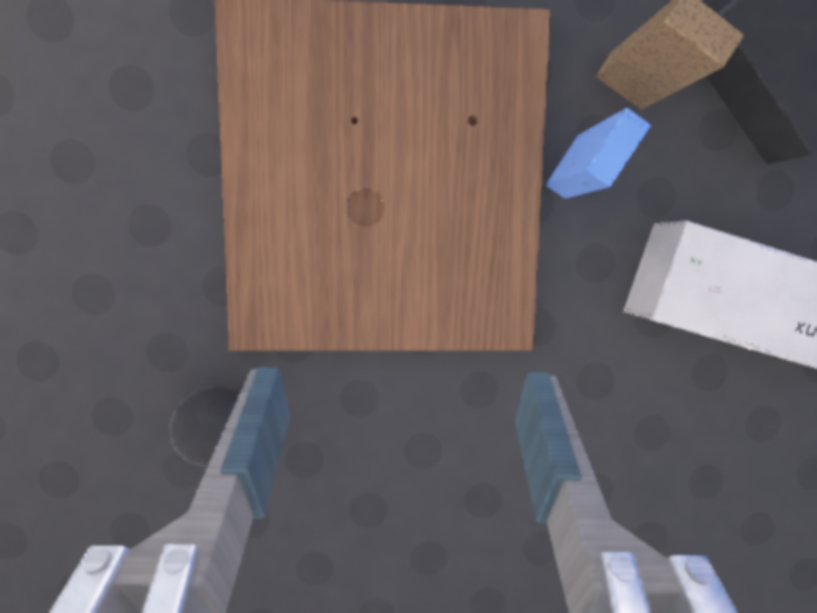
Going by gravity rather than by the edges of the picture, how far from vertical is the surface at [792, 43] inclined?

90 deg

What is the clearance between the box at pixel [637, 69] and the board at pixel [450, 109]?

3.2 cm

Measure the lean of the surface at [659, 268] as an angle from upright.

0 deg

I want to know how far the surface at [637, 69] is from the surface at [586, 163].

6.6 cm

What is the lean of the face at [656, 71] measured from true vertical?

0 deg

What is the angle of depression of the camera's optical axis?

82 deg

